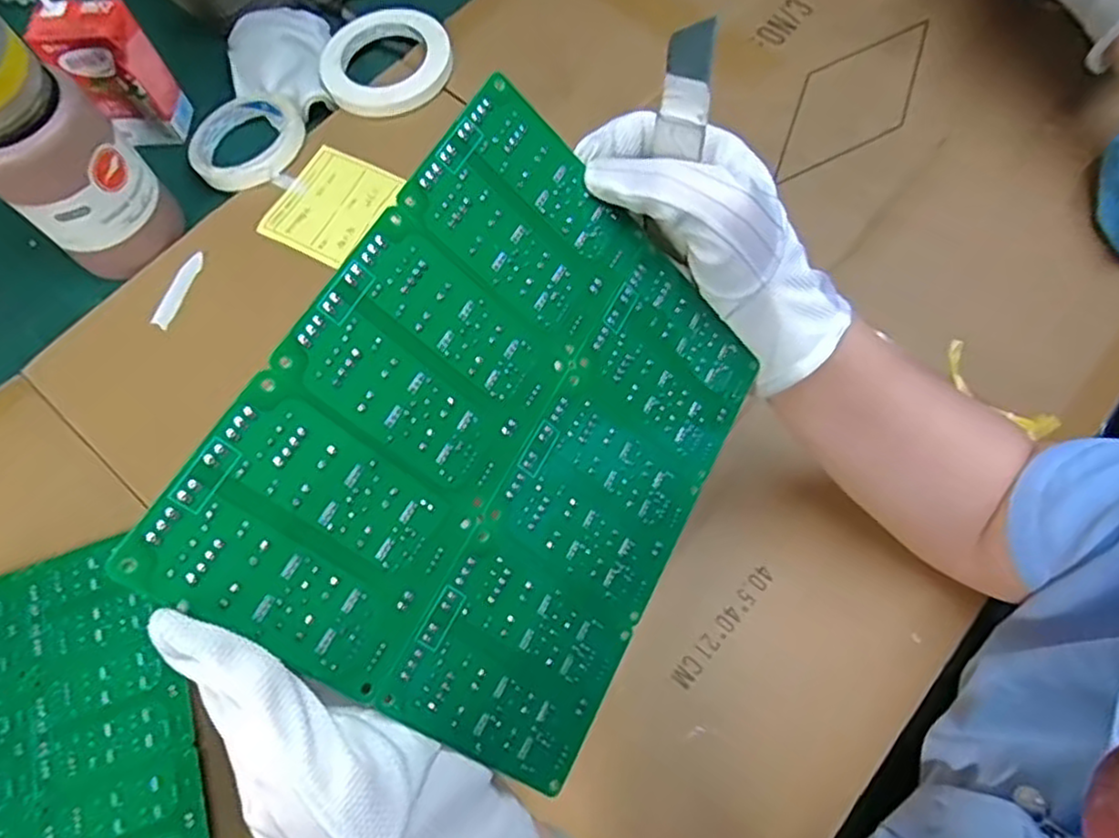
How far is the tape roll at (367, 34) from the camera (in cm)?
61.1
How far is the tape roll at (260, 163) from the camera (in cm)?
58.0
